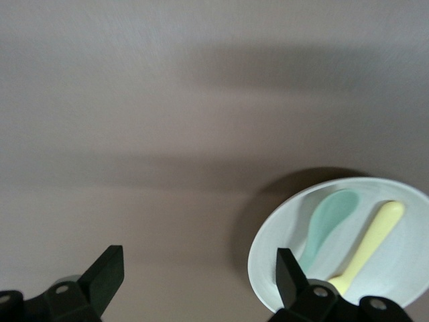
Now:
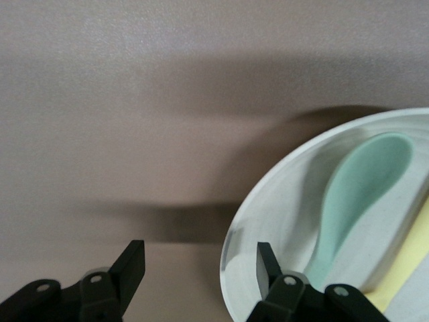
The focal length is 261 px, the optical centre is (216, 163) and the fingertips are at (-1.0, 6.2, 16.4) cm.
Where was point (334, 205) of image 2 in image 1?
[316, 224]
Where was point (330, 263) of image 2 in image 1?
[314, 257]
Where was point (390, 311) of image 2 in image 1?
[352, 288]
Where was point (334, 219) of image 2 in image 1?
[316, 232]
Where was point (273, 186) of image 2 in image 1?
[281, 212]
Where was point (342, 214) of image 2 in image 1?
[321, 229]
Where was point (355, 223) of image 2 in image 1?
[329, 235]
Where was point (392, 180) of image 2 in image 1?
[350, 211]
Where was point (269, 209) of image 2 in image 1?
[278, 224]
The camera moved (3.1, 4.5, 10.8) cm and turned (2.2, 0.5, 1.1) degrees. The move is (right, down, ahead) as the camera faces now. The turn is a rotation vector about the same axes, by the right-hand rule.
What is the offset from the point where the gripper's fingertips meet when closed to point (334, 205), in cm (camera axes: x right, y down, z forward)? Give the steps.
Same point in image 1: (316, 224)
Lens distortion: small
Without the rotation = (316, 224) rotated by (-2.2, -0.5, -1.1) degrees = (316, 233)
Shift in y = 233 − 205 = 28 px
Pixels from centre = 233 − 163 = 70 px
Depth = (focal length × move down − pixels from centre × move ahead) ÷ shift = (261 × 4.5 − 70 × 10.8) ÷ 28 = (1174.5 − 756) ÷ 28 = 418.5 ÷ 28 = 14.9 cm
Right of the camera = (x − centre x) × depth ÷ focal length = (334 − 216) × 14.9 ÷ 261 = 6.7 cm
Down from the camera = (y − centre y) × depth ÷ focal length = (205 − 163) × 14.9 ÷ 261 = 2.4 cm
Offset = (right, down, depth) − fingertips = (6.7, 2.4, 14.9) − (-1.0, 6.2, 16.4) = (7.7, -3.8, -1.5) cm
Between the fingers? no
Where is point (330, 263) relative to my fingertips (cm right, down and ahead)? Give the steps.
Same point in image 1: (314, 257)
Lens distortion: small
Without the rotation = (314, 257) rotated by (-2.2, -0.5, -1.1) degrees = (315, 266)
Shift in x = 315 − 330 = -15 px
Pixels from centre = 315 − 216 = 99 px
Depth = (focal length × move right − pixels from centre × move ahead) ÷ shift = (261 × 3.1 − 99 × 10.8) ÷ (-15) = (809.1 − 1069.2) ÷ (-15) = -260.1 ÷ (-15) = 17.3 cm
Right of the camera = (x − centre x) × depth ÷ focal length = (330 − 216) × 17.3 ÷ 261 = 7.6 cm
Down from the camera = (y − centre y) × depth ÷ focal length = (263 − 163) × 17.3 ÷ 261 = 6.6 cm
Offset = (right, down, depth) − fingertips = (7.6, 6.6, 17.3) − (-1.0, 6.2, 16.4) = (8.6, 0.4, 0.9) cm
Between the fingers? no
